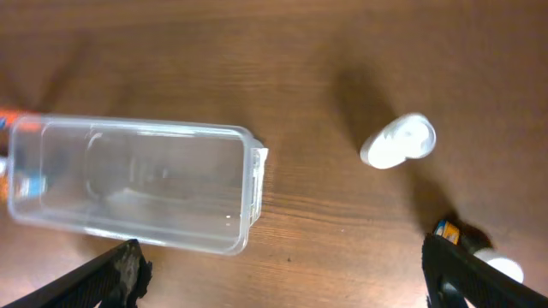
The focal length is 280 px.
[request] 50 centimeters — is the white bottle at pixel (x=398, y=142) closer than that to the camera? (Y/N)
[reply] Y.
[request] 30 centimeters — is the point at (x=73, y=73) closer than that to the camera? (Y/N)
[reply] N.
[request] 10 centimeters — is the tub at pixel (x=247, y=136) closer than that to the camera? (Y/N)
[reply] N.
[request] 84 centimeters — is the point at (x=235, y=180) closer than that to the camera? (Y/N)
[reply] Y.
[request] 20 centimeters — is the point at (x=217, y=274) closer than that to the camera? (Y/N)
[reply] N.
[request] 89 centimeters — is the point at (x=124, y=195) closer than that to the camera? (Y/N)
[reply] Y.
